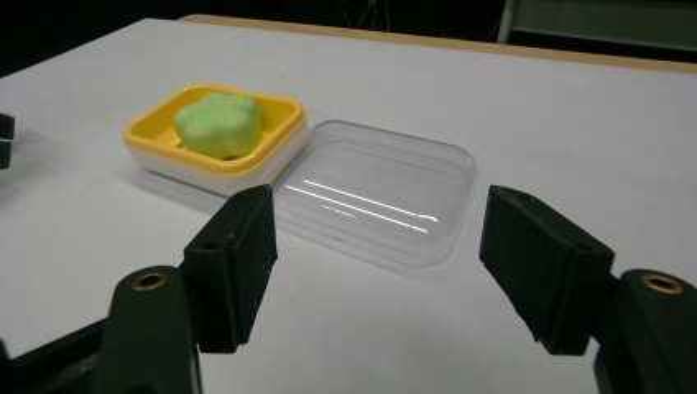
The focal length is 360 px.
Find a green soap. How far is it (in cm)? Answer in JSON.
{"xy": [216, 122], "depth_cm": 25.6}
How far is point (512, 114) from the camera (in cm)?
31.0
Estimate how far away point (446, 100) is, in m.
0.334
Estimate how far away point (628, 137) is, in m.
0.276
